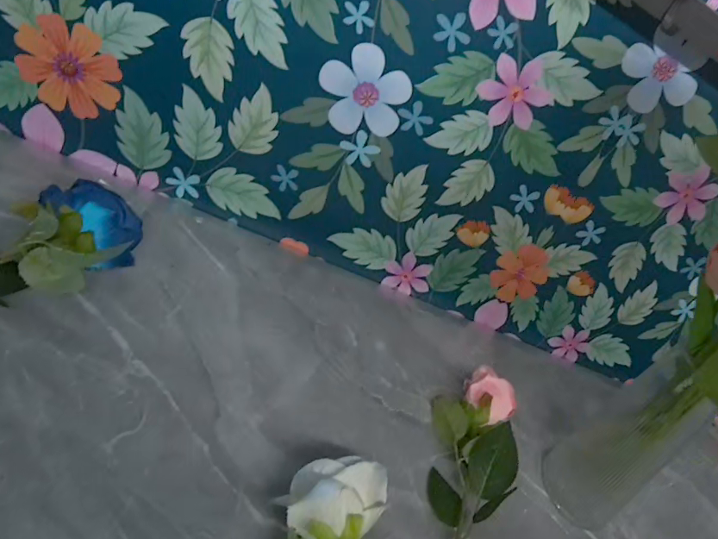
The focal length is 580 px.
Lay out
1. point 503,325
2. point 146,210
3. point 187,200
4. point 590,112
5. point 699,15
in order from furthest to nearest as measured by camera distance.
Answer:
1. point 503,325
2. point 187,200
3. point 146,210
4. point 590,112
5. point 699,15

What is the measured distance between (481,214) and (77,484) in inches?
16.45

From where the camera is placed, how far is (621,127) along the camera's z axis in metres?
0.552

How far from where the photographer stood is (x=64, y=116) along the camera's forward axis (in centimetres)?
61.7

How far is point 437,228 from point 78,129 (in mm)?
355

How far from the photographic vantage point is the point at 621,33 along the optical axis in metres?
0.501

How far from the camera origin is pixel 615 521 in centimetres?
56.1

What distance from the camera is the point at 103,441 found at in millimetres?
438

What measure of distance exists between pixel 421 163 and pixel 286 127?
0.136 m

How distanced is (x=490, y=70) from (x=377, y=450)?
0.345 meters

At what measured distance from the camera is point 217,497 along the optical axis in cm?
43.7

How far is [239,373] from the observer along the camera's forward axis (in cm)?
51.7

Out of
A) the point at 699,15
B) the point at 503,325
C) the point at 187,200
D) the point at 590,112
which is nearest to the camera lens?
the point at 699,15

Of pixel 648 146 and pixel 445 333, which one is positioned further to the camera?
pixel 445 333

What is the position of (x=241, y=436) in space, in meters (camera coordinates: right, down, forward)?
(-0.084, 0.120, 0.477)

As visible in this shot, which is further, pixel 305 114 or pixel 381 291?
pixel 381 291

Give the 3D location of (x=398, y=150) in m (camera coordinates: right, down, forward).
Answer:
(0.045, -0.114, 0.598)

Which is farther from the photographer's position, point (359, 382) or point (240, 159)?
point (240, 159)

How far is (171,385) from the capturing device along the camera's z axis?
0.487 metres

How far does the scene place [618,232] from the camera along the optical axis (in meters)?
0.622

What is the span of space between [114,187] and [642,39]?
520 millimetres

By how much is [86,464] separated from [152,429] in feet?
0.148

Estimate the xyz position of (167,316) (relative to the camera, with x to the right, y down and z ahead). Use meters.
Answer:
(-0.151, 0.036, 0.531)
